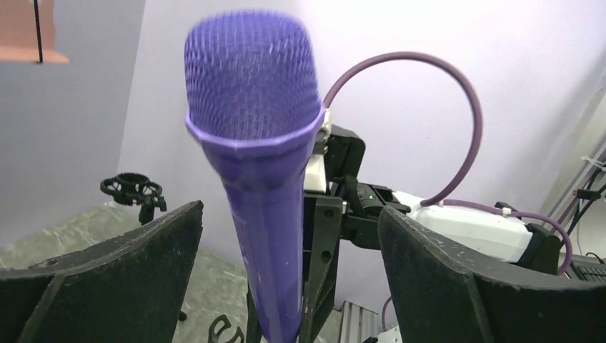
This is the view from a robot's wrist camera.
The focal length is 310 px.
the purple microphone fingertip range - 6.8 cm.
